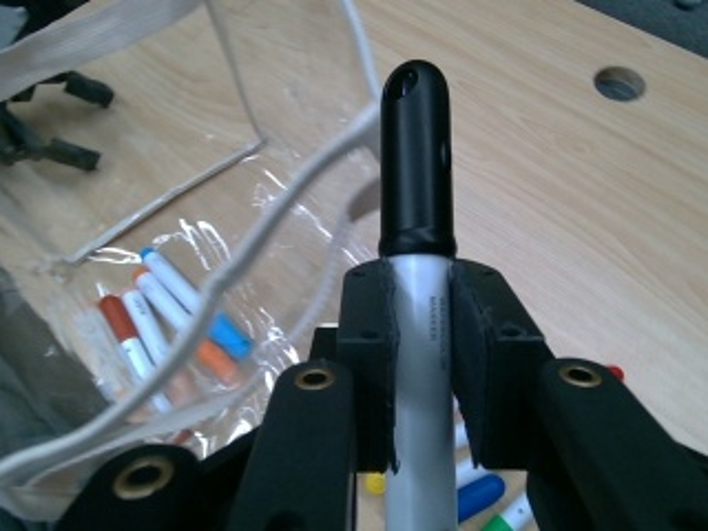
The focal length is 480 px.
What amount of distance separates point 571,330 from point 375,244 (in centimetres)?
16.6

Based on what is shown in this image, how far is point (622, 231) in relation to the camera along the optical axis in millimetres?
384

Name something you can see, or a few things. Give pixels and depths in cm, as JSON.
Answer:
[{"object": "marker", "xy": [417, 155], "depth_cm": 10.4}]

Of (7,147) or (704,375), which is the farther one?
(7,147)

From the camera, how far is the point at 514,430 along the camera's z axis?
0.07 metres

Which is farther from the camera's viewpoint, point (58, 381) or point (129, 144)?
point (129, 144)

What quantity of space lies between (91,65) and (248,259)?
1.622 feet

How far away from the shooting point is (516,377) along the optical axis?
0.07 meters

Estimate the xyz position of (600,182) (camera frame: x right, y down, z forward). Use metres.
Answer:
(0.216, -0.073, 0.408)

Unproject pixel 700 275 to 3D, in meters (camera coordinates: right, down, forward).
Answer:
(0.270, 0.008, 0.359)

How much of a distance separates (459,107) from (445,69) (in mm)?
54

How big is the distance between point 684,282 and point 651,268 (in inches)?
1.00

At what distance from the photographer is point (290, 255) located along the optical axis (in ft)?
1.31

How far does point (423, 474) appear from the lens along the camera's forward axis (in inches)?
3.38

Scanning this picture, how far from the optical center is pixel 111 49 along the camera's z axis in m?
0.33

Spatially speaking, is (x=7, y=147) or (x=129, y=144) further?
(x=129, y=144)

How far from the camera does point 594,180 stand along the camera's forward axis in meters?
0.41

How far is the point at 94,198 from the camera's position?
0.45 m
